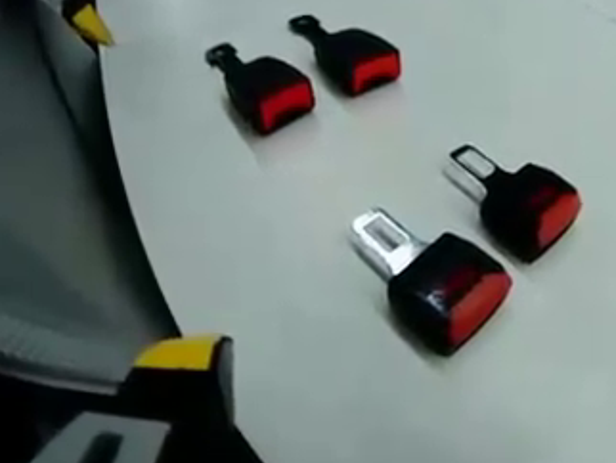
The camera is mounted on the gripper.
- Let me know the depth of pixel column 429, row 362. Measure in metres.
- ~0.185 metres
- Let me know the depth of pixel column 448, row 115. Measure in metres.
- ~0.282 metres
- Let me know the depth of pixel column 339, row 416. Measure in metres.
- ~0.178 metres
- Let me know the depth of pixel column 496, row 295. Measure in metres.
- ~0.179 metres
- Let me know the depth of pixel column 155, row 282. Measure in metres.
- ~0.242 metres
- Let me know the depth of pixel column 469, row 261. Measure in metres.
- ~0.185 metres
